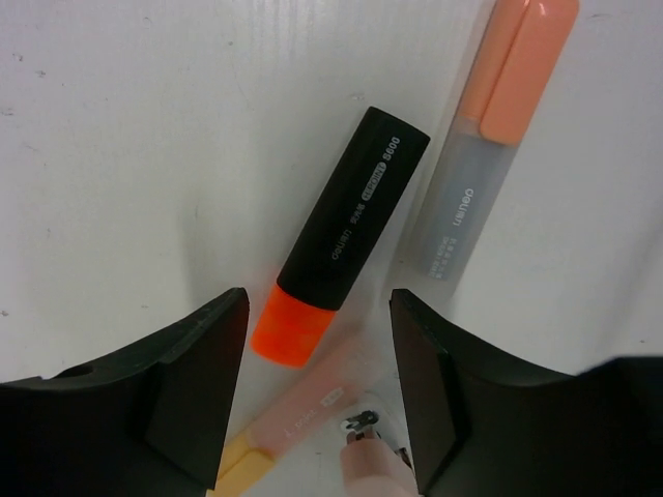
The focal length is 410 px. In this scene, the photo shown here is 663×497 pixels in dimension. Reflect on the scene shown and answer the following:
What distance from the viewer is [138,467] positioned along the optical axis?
2.80 inches

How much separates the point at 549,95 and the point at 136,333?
185 mm

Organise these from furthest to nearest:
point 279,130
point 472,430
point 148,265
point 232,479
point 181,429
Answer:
1. point 232,479
2. point 148,265
3. point 279,130
4. point 181,429
5. point 472,430

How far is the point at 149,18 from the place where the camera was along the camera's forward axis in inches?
4.82

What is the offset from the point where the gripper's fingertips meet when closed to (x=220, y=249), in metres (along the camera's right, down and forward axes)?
(-0.038, -0.018, 0.008)

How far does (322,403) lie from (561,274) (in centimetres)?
11.6

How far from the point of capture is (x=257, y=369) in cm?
18.4

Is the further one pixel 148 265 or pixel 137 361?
pixel 148 265

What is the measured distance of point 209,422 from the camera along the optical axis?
4.15 inches

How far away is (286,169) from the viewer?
144mm

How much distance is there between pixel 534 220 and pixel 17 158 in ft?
0.62

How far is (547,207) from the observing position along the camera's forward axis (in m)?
0.15

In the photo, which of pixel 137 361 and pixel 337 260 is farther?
pixel 337 260

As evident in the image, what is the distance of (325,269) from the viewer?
14.6cm

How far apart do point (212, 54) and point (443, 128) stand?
80mm

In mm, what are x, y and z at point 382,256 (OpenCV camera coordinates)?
(19, 1, 161)

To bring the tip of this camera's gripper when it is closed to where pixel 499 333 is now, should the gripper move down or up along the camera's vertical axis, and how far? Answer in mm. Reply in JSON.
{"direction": "down", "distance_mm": 20}

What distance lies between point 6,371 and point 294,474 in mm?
147

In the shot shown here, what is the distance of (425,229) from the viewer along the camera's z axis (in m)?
0.15

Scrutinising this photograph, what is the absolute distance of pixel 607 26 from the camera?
0.13m

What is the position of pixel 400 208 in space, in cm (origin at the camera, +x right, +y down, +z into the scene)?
(2.5, -1.7, 15.3)

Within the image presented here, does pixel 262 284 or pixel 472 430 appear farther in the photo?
pixel 262 284

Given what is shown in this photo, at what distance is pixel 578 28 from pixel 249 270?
14.1cm

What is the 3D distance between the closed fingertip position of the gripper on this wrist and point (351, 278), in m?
0.01

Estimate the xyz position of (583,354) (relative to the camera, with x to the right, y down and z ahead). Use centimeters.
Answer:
(11.7, 4.7, 18.9)

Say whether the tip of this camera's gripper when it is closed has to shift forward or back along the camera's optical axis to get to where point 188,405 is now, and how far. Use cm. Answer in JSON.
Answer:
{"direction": "back", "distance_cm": 5.9}

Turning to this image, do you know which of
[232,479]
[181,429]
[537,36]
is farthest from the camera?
[232,479]
